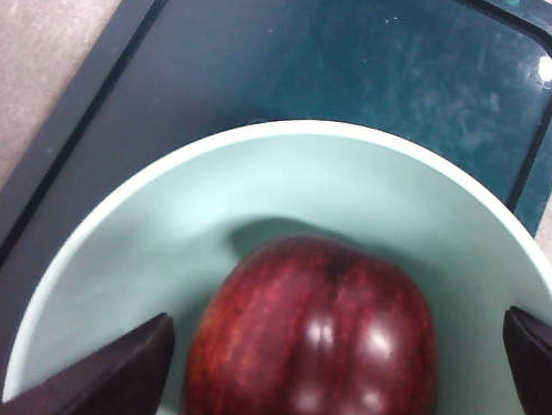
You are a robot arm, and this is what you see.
Query: How would the gripper need to translate, in its own coordinates, for its tips to touch the tray at (366, 37)?
[A] 0.008 m right / 0.063 m up / 0.091 m forward
[B] 0.008 m right / 0.063 m down / 0.091 m forward
Result: A
Query: Operator here: in the gripper camera, should I jog up or down to aim at the pale green bowl at (312, 135)?
[A] down
[B] up
Result: B
Query: How deep is the pale green bowl at (312, 135) relative to the fingertips, in the gripper's pointing direction?
Result: 0.015 m
Query: From the wrist camera view, how far is the plum at (312, 358) from the fingertips?
Result: 0.018 m
